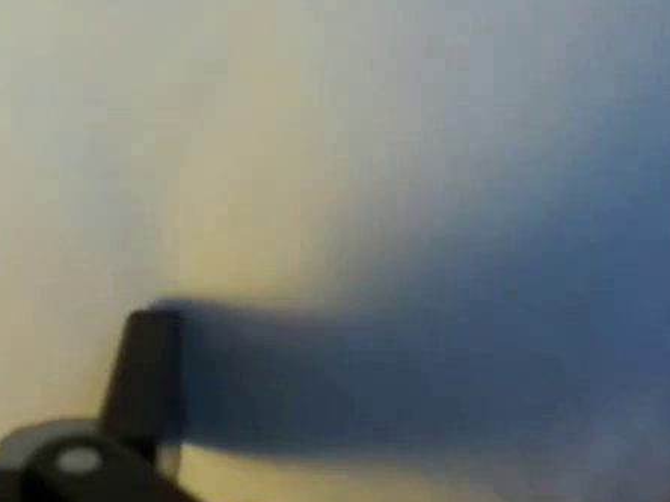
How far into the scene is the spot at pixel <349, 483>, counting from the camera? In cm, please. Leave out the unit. 15
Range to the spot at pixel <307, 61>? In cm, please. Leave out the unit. 13
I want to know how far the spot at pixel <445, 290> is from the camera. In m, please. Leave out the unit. 0.14
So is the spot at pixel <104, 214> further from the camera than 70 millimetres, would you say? yes
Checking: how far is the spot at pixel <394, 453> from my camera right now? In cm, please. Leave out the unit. 15
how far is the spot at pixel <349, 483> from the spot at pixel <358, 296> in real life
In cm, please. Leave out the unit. 3
